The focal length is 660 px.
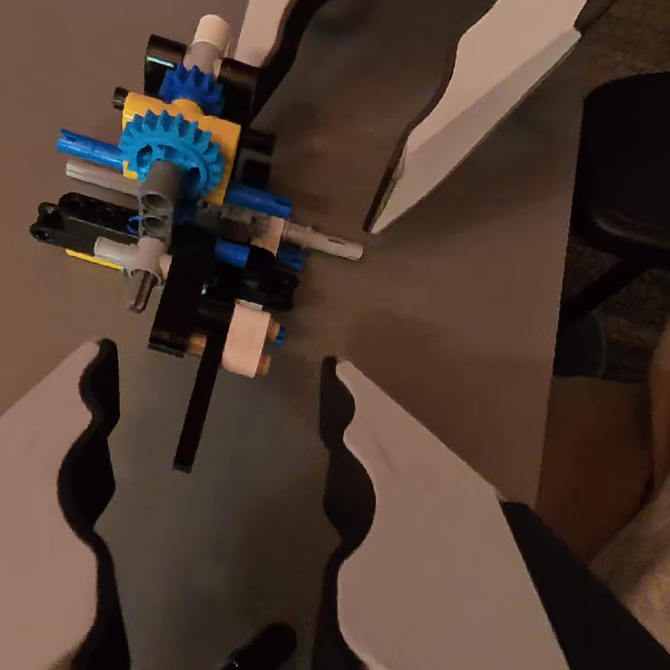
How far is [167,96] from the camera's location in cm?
14.1

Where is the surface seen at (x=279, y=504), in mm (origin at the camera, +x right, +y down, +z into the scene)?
(-15, 45, 167)

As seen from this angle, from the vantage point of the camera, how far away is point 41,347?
0.165 metres

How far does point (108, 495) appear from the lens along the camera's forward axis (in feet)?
0.310

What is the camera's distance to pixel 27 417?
100mm

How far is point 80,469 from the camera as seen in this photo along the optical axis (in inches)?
3.66

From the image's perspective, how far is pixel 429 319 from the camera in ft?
0.666

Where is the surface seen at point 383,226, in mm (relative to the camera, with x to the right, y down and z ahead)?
(11, -28, 192)

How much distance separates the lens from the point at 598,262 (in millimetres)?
1223

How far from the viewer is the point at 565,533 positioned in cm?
22.7

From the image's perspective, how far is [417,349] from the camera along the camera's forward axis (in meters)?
0.198

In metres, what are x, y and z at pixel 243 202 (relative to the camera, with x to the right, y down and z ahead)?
(-0.022, -0.029, 0.154)
